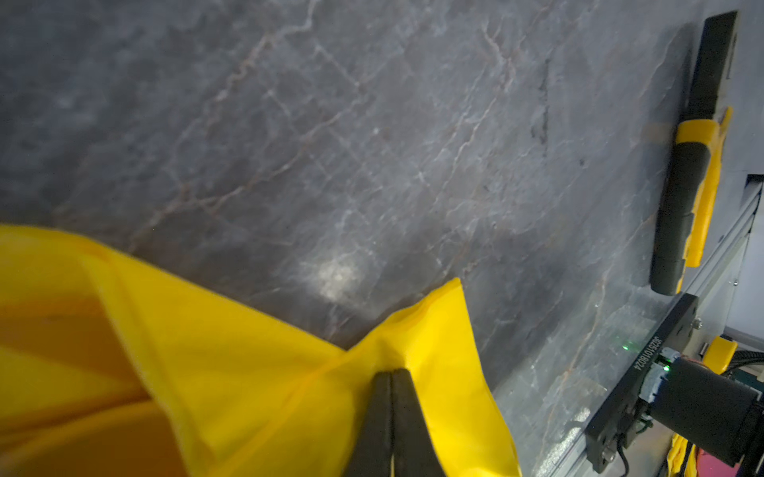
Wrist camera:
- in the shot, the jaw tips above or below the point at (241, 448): Above
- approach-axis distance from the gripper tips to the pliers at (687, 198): 106 millimetres
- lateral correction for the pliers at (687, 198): Right
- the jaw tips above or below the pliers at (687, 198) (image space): Below
